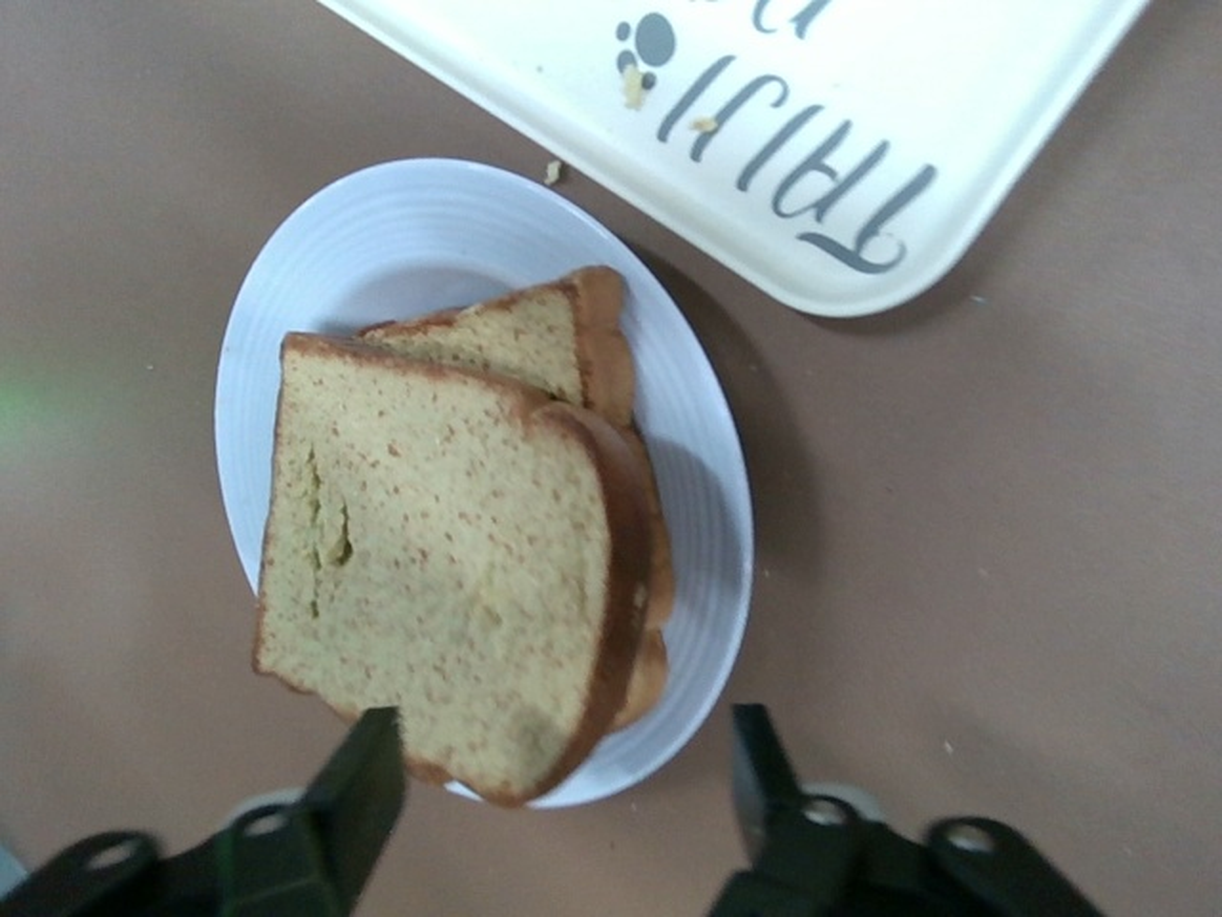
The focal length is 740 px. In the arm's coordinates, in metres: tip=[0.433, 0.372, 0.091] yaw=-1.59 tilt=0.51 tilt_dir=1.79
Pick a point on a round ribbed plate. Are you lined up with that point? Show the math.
Round ribbed plate: at (422, 230)
Spot straight below the gripper: (577, 719)
Offset right in the image ≈ -0.085 m
Offset up in the image ≈ 0.114 m
Image right, in the arm's axes = (cos(yaw), sin(yaw)) = (cos(-1.59), sin(-1.59)) = (-0.019, -1.000)
Image up, in the arm's axes = (-sin(yaw), cos(yaw)) = (1.000, -0.019)
Move = offset right × image right + offset up × image up = -0.085 × (-0.019, -1.000) + 0.114 × (1.000, -0.019) = (0.116, 0.083) m
New position = tip + move = (0.433, 0.372) + (0.116, 0.083) = (0.549, 0.455) m
Distance to move = √(0.116² + 0.083²) = 0.143 m
Lined up (within 0.02 m)? 0.143 ≥ 0.02, so no
